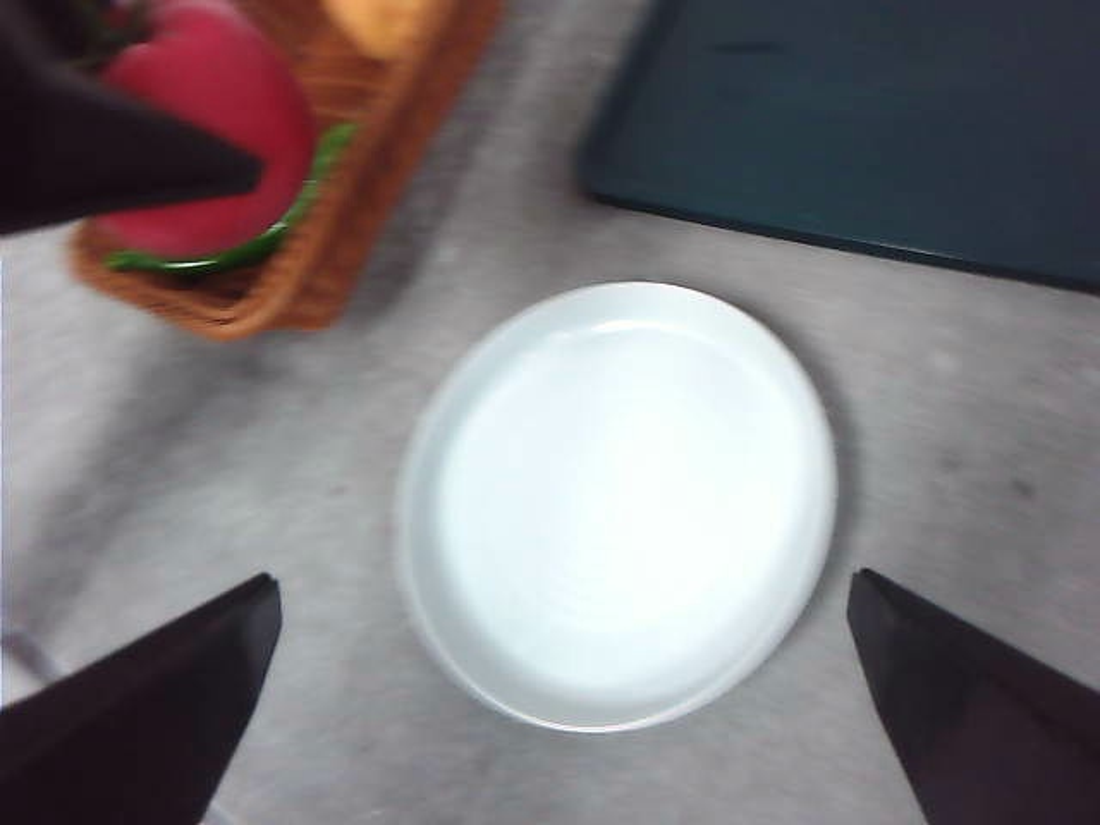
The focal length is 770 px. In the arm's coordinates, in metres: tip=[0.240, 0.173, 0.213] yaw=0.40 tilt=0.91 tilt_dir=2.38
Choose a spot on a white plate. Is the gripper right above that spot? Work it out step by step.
White plate: at (616, 499)
Going straight down, the gripper lands at: (802, 698)
Gap right in the image ≈ -0.063 m
Gap up in the image ≈ 0.079 m
Image right, in the arm's axes = (cos(yaw), sin(yaw)) = (cos(0.40), sin(0.40)) = (0.921, 0.389)
Image up, in the arm's axes = (-sin(yaw), cos(yaw)) = (-0.389, 0.921)
Move = gap right * image right + gap up * image up = -0.063 * (0.921, 0.389) + 0.079 * (-0.389, 0.921) = (-0.089, 0.048) m
Goal = tip + move = (0.240, 0.173) + (-0.089, 0.048) = (0.151, 0.221) m
Length of the move = sqrt((-0.089)^2 + 0.048^2) = 0.101 m
Lined up (within 0.02 m)? 0.101 >= 0.02, so no
